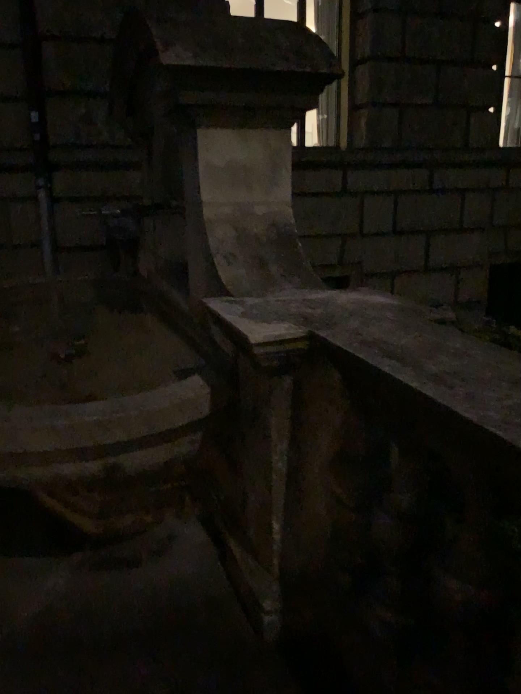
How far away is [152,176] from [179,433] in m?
2.13

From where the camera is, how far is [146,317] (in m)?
4.02

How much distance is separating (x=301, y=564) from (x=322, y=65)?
1888mm

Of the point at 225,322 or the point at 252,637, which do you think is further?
the point at 252,637

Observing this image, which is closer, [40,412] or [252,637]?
[40,412]

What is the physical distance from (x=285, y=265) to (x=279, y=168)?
17.5 inches

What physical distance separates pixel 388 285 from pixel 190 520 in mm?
1324

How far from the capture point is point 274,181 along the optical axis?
2.43 meters

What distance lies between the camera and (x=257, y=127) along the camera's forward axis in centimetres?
236

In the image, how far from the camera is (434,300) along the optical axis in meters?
1.90

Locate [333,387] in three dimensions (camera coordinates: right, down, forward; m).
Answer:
(0.22, 0.14, 1.73)

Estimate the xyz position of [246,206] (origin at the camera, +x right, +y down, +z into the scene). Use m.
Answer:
(-0.05, -0.55, 2.40)

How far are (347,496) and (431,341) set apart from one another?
0.64 meters

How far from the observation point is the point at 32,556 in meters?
2.36

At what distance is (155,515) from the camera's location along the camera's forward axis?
2.55 m

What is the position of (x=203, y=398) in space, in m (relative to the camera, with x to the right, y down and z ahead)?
(-0.18, 0.19, 1.88)

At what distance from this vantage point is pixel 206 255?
8.11ft

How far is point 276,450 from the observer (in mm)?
1779

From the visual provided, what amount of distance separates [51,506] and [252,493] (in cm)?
114

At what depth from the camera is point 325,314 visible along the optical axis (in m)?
1.71
